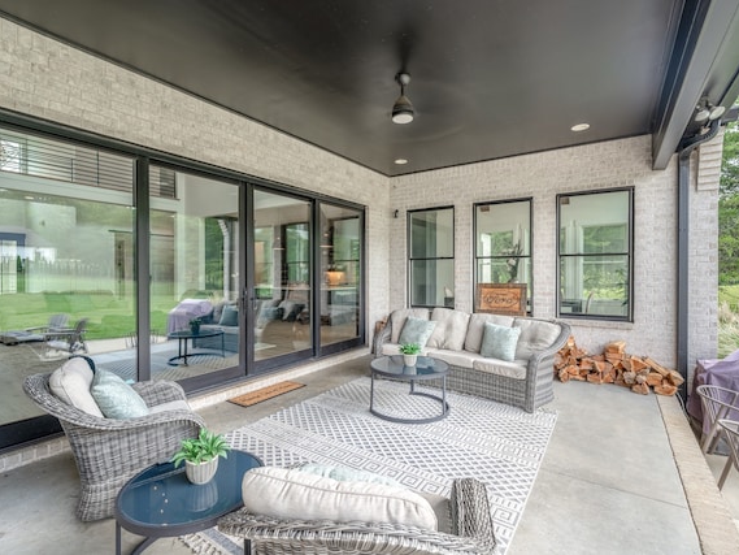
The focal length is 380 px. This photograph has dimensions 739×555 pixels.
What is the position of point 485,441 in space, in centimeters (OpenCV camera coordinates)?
(104, 147, 339)

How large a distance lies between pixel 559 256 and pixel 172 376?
18.5 feet

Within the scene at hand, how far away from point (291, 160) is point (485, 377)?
12.9 ft

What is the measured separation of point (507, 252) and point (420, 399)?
3247 mm

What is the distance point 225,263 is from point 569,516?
4.23 m

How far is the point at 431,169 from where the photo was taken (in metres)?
7.09

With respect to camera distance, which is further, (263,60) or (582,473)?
(263,60)

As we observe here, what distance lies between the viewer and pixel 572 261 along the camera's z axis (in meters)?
5.91

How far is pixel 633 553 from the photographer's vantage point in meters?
2.05

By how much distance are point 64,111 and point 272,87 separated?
6.07ft

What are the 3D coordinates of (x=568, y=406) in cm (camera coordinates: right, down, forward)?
(228, 147, 431)

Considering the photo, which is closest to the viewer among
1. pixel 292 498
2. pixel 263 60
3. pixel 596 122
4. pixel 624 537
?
pixel 292 498

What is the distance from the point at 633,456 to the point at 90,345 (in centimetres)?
492

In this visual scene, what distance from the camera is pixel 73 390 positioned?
2.28 meters

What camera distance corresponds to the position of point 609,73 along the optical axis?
3.68 m

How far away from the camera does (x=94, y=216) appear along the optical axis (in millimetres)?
3566

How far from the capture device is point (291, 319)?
5733mm

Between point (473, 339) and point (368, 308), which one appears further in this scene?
point (368, 308)

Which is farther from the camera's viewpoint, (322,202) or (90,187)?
(322,202)

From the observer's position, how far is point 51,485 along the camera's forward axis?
8.90 ft

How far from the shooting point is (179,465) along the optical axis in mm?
2070

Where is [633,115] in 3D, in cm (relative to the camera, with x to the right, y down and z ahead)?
(326, -200, 465)

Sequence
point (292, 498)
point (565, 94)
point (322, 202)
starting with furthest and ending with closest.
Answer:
point (322, 202)
point (565, 94)
point (292, 498)
